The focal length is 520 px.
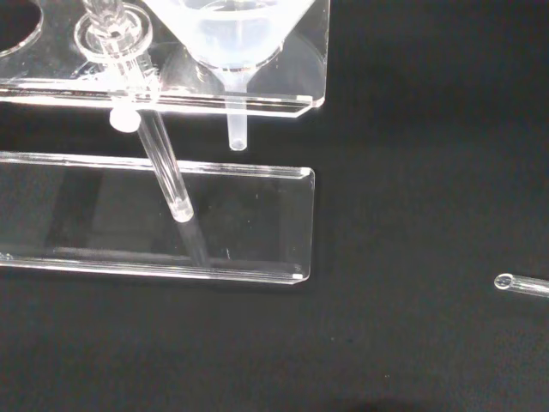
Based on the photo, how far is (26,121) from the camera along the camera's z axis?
1.492 ft

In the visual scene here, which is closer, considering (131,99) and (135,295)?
(131,99)

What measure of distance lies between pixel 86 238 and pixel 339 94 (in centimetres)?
24.3

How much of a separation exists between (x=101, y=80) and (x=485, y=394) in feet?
0.965

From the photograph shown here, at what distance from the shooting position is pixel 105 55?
9.44 inches

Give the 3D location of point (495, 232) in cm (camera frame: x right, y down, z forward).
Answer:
(16.3, 1.9, 39.4)

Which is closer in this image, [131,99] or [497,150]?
[131,99]

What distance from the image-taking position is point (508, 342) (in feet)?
1.163

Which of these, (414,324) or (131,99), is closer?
(131,99)

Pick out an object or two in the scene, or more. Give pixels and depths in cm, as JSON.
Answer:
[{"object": "funnel", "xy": [228, 34], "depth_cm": 20.1}]

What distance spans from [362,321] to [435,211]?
0.349 ft

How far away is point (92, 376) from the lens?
0.349 meters

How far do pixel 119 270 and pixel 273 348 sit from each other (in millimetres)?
126

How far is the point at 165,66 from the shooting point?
0.773 feet

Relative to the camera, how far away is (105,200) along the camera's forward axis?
0.413 m

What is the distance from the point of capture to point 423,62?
1.573 ft

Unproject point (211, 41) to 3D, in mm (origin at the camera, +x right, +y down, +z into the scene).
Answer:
(-26, -65, 206)

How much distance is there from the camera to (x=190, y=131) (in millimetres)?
447
